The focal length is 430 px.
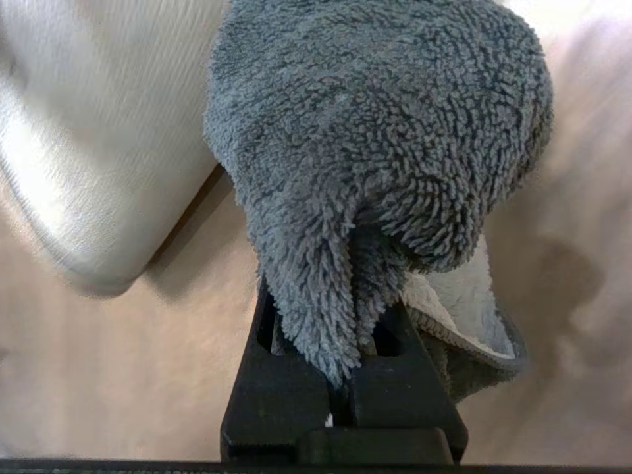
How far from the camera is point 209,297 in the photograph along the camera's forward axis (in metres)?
0.405

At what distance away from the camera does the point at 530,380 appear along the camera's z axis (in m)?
0.277

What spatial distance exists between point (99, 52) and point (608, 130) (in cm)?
25.1

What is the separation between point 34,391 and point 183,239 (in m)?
0.672

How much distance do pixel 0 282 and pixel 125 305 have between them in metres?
0.520

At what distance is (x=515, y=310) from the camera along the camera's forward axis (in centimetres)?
26.8

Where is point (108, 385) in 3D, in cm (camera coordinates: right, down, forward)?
(-30.5, 21.8, 60.0)

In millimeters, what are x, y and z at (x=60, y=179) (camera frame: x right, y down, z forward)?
(-166, -37, 264)

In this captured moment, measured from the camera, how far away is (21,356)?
0.826 metres

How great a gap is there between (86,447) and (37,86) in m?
0.695

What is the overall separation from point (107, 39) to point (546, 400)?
32.6 centimetres

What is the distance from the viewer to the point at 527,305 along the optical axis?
0.865 feet

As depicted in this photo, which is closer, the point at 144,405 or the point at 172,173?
the point at 172,173

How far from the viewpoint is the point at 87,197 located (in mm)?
268

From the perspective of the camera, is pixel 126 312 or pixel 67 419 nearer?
pixel 126 312

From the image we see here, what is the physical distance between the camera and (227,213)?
36.4 centimetres

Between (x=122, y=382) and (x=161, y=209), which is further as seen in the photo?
(x=122, y=382)

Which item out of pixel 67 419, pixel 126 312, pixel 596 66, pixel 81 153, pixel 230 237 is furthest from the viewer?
pixel 67 419

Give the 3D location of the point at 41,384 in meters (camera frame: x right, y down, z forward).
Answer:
(-0.531, 0.287, 0.783)

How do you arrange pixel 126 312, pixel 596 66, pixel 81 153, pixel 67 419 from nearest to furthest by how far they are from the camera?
pixel 596 66, pixel 81 153, pixel 126 312, pixel 67 419

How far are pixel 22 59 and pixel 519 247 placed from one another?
0.998 ft

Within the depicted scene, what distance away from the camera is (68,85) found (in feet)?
0.744

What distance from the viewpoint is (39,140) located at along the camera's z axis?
0.834 feet
